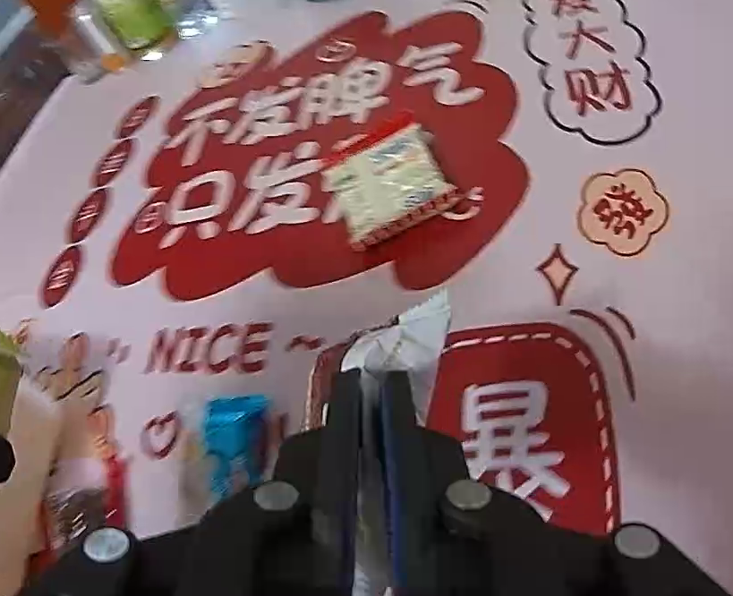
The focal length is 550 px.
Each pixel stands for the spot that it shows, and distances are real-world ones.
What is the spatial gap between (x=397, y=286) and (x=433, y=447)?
0.655 ft

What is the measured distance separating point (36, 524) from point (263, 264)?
0.790ft

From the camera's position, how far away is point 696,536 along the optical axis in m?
0.177

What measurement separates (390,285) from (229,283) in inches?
4.40

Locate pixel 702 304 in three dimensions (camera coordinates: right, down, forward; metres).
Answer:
(0.157, 0.007, 0.222)

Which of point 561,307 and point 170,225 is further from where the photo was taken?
point 170,225

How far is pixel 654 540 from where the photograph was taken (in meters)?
0.067

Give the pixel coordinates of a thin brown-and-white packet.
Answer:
(405, 336)

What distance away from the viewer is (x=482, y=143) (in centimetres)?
32.5

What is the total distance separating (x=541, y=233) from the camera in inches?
10.90

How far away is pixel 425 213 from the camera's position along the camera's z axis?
0.303m

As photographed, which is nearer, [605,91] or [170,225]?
[605,91]

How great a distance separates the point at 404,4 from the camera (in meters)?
0.449

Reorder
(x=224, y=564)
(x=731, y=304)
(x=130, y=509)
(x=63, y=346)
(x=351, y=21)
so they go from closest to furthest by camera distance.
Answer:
(x=224, y=564) < (x=731, y=304) < (x=130, y=509) < (x=63, y=346) < (x=351, y=21)

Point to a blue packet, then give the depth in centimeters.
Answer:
[235, 434], 26.3 centimeters

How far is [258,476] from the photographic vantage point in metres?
0.261

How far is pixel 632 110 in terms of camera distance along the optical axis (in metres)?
0.292

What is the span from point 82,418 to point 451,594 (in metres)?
0.338

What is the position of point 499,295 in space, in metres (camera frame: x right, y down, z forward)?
(0.067, -0.001, 0.269)
